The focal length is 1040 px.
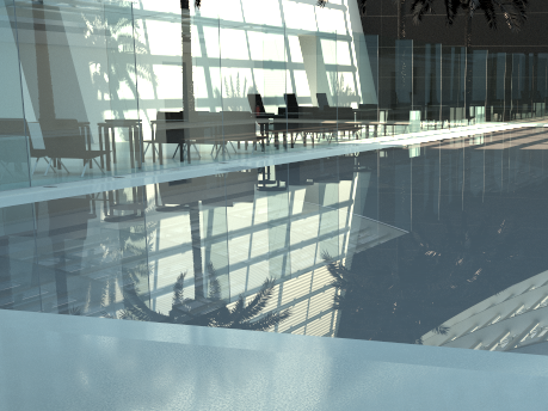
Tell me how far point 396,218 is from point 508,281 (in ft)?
13.2

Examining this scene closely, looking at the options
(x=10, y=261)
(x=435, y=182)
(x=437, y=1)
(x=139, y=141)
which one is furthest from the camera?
(x=437, y=1)

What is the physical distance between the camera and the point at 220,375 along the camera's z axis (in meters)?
5.11

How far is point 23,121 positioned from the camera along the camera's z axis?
15.1 metres

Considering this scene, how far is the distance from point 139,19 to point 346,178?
4.18 m

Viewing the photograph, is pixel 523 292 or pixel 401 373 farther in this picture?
pixel 523 292

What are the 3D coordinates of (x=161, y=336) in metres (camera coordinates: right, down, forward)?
(-0.65, 0.76, 6.09)

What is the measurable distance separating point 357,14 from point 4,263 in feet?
124

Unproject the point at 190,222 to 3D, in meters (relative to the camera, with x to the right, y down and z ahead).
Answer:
(-0.89, 0.20, 11.48)

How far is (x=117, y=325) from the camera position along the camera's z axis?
254 inches

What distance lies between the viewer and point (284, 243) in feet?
32.4

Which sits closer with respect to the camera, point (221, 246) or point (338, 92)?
point (221, 246)

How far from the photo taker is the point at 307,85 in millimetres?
23738

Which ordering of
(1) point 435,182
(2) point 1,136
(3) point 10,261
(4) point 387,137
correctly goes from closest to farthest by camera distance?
(3) point 10,261 → (2) point 1,136 → (1) point 435,182 → (4) point 387,137

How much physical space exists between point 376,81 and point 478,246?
18572mm

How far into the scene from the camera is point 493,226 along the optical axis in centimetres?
1090

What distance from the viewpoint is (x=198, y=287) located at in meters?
7.72

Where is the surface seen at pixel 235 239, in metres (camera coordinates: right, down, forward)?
(-0.36, 0.33, 10.16)

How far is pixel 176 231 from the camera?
10.8 meters

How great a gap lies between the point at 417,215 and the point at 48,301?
563cm

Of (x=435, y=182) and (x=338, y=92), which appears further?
(x=338, y=92)

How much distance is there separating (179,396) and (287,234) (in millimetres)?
5740

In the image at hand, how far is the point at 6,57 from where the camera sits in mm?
14843
